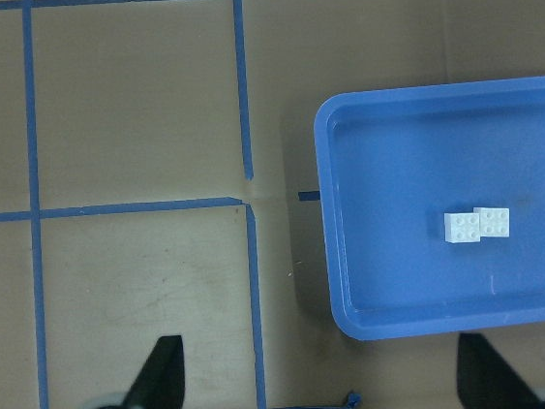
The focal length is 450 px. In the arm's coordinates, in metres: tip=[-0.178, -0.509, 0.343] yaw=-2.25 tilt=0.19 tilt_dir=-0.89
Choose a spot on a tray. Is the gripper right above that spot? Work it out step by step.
Tray: at (353, 137)
Where the gripper would land: (290, 253)
Gap right in the image ≈ 0.076 m
Gap up in the image ≈ 0.130 m
Image right, in the arm's axes = (cos(yaw), sin(yaw)) = (cos(-2.25), sin(-2.25)) = (-0.628, -0.778)
Image up, in the arm's axes = (-sin(yaw), cos(yaw)) = (0.778, -0.628)
Move = gap right × image right + gap up × image up = 0.076 × (-0.628, -0.778) + 0.130 × (0.778, -0.628) = (0.053, -0.141) m
Goal = tip + move = (-0.178, -0.509) + (0.053, -0.141) = (-0.125, -0.650) m
Distance to move = √(0.053² + (-0.141)²) = 0.151 m
Lined up (within 0.02 m)? 0.151 ≥ 0.02, so no
